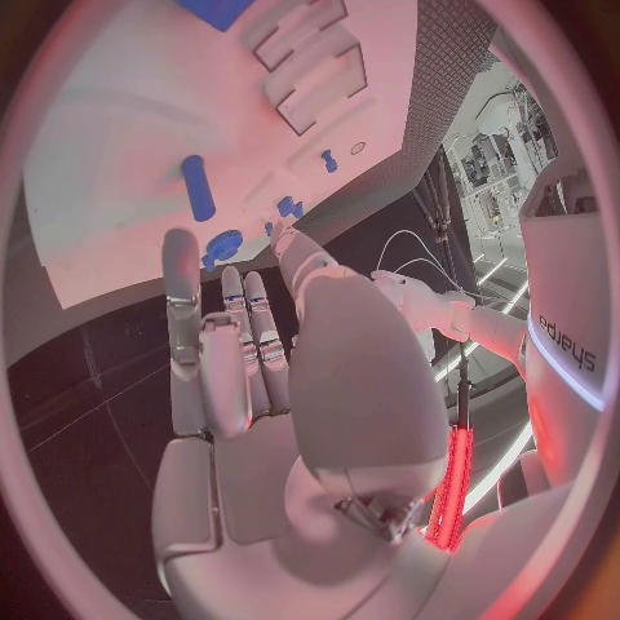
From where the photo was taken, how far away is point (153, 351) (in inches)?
22.39

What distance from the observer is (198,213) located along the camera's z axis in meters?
0.10

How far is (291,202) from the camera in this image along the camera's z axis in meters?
0.23

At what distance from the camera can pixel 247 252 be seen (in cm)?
37.4

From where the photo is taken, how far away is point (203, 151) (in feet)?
0.34

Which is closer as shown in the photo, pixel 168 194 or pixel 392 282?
pixel 168 194

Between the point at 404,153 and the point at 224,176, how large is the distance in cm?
32.6

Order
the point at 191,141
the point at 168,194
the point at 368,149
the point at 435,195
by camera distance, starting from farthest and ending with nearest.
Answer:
the point at 435,195 → the point at 368,149 → the point at 168,194 → the point at 191,141

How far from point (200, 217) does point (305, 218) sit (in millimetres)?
312

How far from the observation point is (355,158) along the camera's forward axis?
21.2cm

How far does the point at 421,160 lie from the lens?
0.30 m

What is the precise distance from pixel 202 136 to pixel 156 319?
2.532 feet

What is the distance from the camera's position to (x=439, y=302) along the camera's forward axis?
39.1 centimetres

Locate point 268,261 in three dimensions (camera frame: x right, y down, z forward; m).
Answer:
(-0.116, -0.124, 0.552)

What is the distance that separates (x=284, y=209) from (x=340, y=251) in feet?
1.89

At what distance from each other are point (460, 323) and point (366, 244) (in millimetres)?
488

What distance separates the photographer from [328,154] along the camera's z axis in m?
0.17

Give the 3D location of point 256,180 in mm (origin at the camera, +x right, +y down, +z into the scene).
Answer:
(-53, -117, 173)

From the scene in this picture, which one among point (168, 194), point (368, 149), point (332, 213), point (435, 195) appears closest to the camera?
point (168, 194)

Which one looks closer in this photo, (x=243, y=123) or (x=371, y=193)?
(x=243, y=123)

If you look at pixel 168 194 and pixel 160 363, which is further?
pixel 160 363

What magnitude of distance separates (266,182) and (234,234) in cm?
9.3

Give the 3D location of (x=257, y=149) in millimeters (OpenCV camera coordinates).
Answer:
(-43, -119, 133)
